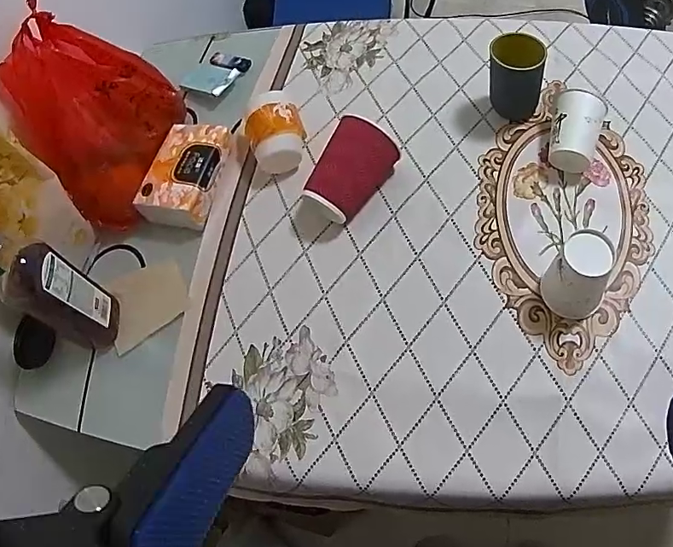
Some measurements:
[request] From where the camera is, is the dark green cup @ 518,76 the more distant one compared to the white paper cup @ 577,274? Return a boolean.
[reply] true
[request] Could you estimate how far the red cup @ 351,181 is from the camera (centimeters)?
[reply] 62.0cm
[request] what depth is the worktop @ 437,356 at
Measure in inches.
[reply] 22.0in
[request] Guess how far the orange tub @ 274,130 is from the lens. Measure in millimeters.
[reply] 664mm
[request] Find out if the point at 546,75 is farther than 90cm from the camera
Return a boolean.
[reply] false
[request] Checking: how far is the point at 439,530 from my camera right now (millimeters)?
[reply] 1133mm
